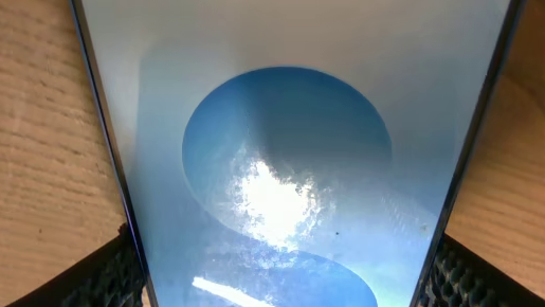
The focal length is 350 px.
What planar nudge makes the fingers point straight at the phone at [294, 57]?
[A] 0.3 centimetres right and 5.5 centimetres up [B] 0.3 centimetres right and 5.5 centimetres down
A
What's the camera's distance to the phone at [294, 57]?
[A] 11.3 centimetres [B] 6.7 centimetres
B
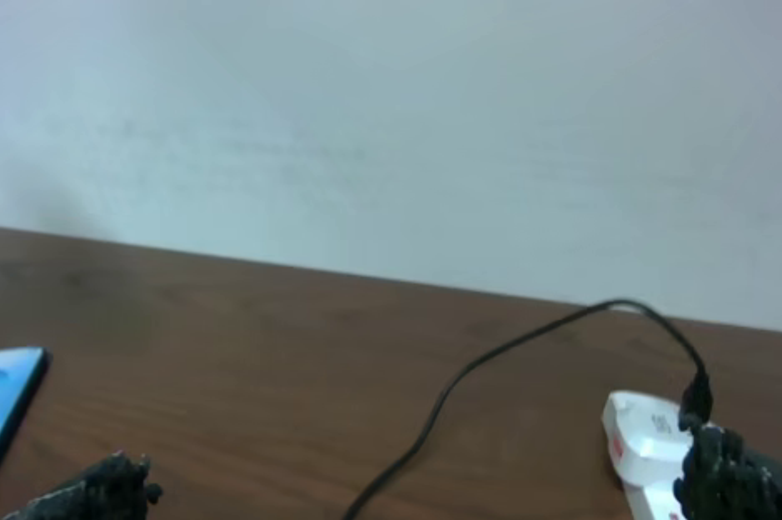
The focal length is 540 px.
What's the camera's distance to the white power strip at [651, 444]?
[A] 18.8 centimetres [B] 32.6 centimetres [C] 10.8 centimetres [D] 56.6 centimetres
B
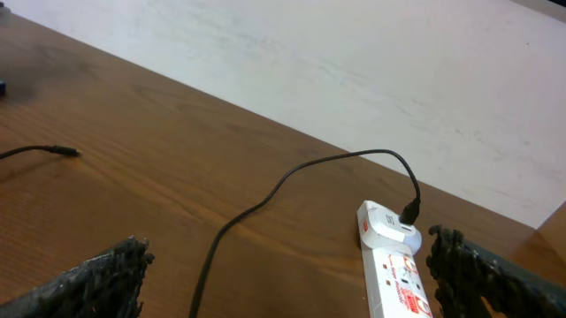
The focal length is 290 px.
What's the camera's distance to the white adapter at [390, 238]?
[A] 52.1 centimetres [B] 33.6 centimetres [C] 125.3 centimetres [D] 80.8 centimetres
B
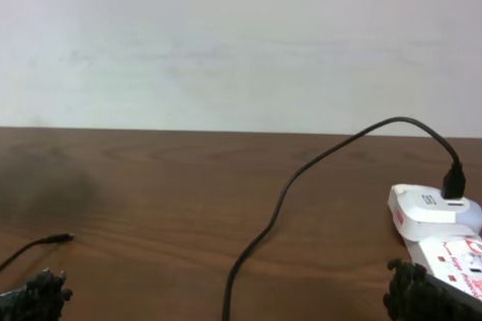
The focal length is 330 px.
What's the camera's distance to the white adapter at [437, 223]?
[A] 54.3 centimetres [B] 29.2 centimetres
B
